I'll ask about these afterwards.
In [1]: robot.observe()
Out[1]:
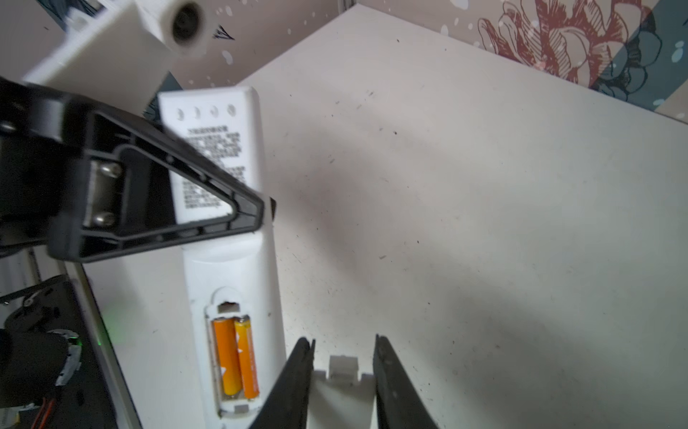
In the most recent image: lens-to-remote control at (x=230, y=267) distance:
12.8 centimeters
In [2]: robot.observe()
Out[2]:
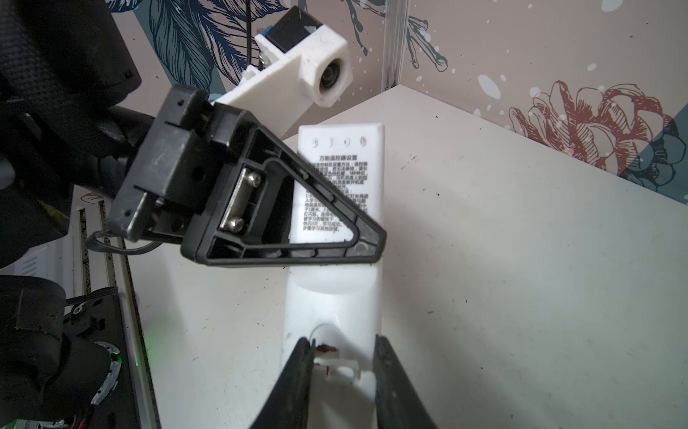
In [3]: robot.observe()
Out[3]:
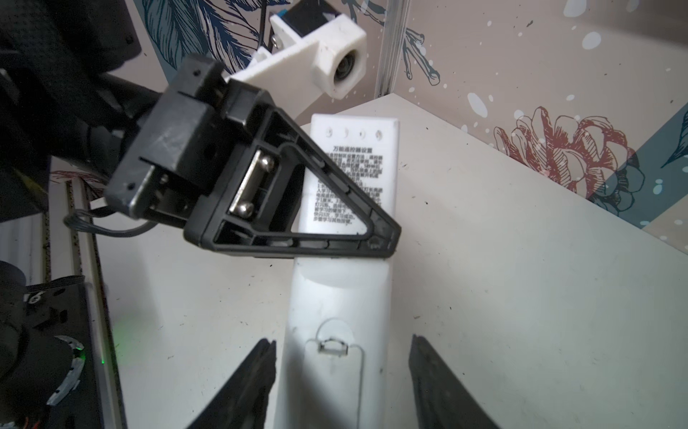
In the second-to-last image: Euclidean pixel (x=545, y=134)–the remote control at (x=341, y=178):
58.0 centimeters
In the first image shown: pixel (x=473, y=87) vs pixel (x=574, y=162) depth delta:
8.6 centimeters
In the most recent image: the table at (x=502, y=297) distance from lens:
31.8 centimeters
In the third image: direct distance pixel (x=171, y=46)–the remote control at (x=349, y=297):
49.5 centimeters
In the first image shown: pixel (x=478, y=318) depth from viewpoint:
25.0 centimeters
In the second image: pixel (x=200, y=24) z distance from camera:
40.6 centimeters
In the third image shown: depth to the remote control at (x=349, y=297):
10.8 centimeters
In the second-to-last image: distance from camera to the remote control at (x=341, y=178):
12.4 centimeters
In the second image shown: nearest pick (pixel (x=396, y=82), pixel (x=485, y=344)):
pixel (x=485, y=344)
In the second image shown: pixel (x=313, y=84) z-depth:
14.0 centimeters
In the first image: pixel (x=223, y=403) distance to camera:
13.6 centimeters
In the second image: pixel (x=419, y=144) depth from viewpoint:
50.1 centimeters
